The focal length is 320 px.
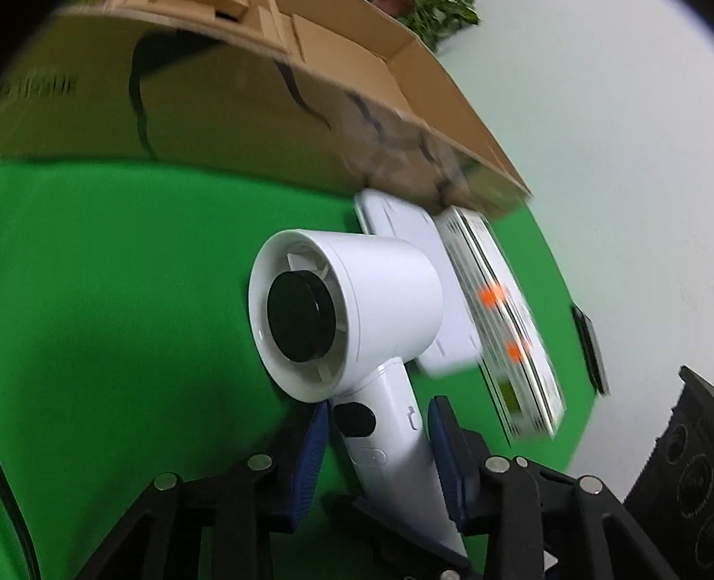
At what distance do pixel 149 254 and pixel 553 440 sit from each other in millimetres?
380

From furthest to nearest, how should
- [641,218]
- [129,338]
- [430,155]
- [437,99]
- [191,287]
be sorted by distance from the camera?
[641,218] → [437,99] → [430,155] → [191,287] → [129,338]

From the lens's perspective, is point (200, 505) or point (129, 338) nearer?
point (200, 505)

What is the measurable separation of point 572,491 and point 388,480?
0.203 ft

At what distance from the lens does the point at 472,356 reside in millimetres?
187

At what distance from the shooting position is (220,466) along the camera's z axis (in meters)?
0.092

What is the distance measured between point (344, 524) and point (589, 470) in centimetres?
73.9

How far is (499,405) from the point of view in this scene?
0.704 feet

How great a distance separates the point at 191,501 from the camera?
0.060m

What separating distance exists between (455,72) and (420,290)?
1.029 metres

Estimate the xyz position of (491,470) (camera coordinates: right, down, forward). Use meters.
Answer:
(0.034, 0.045, 0.068)

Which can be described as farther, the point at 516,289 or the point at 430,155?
the point at 516,289

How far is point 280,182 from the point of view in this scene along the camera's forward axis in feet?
0.525

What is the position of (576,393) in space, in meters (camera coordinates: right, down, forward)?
(0.328, 0.150, 0.384)

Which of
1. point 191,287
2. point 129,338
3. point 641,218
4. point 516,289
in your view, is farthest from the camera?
point 641,218

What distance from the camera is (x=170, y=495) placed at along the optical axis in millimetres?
57

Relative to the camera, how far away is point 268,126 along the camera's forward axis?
0.121 meters

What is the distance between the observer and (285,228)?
0.156 metres

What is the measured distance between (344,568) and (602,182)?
0.784 metres

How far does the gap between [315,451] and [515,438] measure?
0.626ft

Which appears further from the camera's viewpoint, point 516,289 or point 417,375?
point 516,289

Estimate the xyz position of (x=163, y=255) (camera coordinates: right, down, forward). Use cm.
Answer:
(-7.7, -1.5, 11.1)

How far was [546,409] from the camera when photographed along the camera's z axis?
0.193 m
